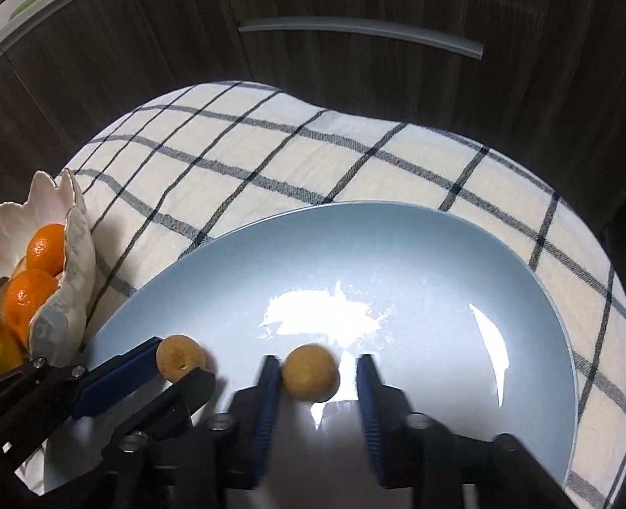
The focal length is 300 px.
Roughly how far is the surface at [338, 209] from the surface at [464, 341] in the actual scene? 8.5 cm
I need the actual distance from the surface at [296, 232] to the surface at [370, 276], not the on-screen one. 4.1 cm
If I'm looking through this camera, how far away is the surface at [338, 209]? 14.6 cm
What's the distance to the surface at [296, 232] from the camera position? 14.7 cm
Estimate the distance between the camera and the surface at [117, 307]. 16.8 cm
